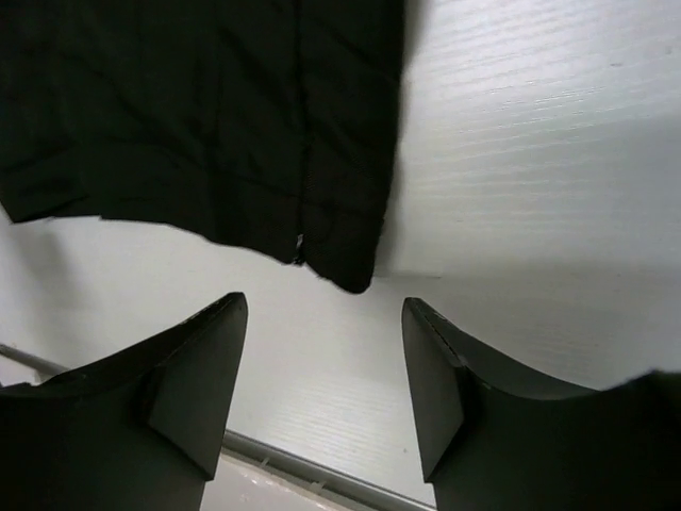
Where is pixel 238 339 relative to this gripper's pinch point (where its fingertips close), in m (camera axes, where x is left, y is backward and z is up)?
(0.030, 0.001, -0.011)

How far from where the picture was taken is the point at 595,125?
0.13 metres

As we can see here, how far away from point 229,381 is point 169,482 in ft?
0.16

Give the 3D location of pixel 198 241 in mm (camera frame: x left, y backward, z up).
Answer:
(89, -260, 13)

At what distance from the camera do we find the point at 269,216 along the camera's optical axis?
19.9 centimetres

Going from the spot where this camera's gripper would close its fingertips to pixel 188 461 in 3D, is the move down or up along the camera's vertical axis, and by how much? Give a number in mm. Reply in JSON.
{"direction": "down", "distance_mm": 32}

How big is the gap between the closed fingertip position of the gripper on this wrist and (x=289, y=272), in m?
0.08

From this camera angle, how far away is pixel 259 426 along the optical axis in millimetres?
316

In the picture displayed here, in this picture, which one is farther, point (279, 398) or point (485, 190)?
point (279, 398)

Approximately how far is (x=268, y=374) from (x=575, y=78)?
0.24 metres

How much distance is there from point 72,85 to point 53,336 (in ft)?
1.15

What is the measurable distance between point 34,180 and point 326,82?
0.931 feet

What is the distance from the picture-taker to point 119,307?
0.35 m

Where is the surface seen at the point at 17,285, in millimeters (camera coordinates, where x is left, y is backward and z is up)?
(370, -471, -28)

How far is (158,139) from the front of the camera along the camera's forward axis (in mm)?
224

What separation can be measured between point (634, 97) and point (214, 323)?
138 millimetres

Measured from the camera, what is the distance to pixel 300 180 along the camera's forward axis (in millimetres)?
181

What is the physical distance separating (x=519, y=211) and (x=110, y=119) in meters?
0.23

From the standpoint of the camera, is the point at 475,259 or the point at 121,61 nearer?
the point at 475,259

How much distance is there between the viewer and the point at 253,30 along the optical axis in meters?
0.16

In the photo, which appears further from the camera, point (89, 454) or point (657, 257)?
point (657, 257)

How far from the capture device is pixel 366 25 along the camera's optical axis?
138mm

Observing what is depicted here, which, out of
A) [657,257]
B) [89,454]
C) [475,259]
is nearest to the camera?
[89,454]

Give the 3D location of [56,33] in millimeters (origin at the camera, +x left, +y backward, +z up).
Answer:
(164, -238, 131)

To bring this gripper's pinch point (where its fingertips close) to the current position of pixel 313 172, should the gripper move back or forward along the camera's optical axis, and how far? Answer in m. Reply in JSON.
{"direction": "forward", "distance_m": 0.028}

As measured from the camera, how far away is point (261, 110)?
0.579ft

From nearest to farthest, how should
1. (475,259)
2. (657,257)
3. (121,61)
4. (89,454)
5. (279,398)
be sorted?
(89,454) → (657,257) → (475,259) → (121,61) → (279,398)
